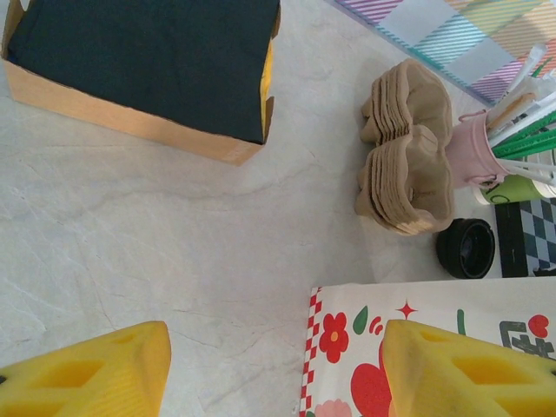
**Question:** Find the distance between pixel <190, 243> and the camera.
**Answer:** About 12.7in from the camera.

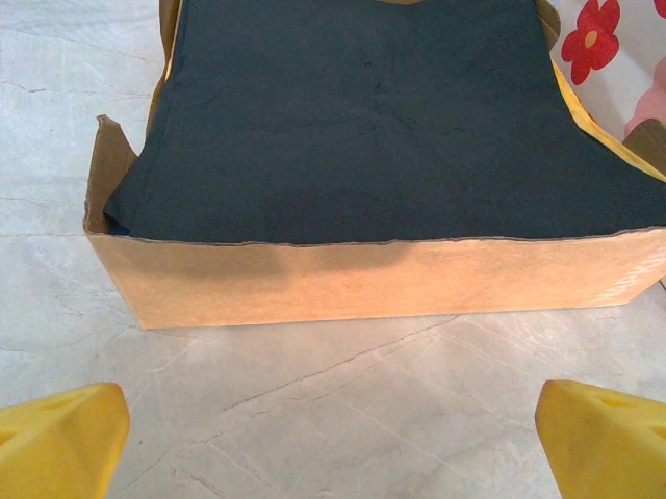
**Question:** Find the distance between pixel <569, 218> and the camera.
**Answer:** About 5.2in from the camera.

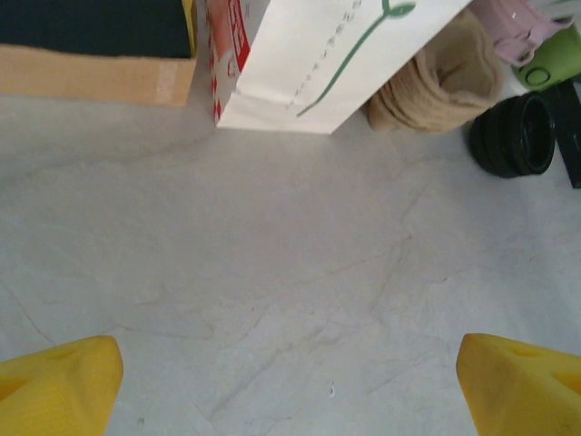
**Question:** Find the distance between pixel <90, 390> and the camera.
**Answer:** About 3.2in from the camera.

